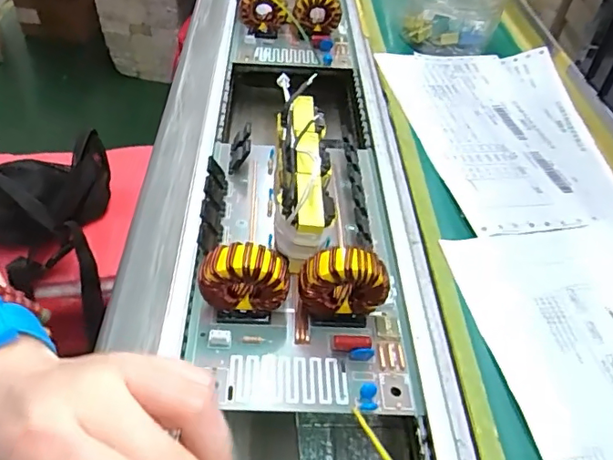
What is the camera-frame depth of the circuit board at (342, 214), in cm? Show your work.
Edge pixels: (299, 71), (299, 411)
Actual span across the line of sight ≈ 22.3 cm
Span in the image = 411 − 71 = 340 px
Focal length ≈ 510 px
Depth = focal length × actual span / span in the image = 510 × 22.3 / 340 = 33.5 cm
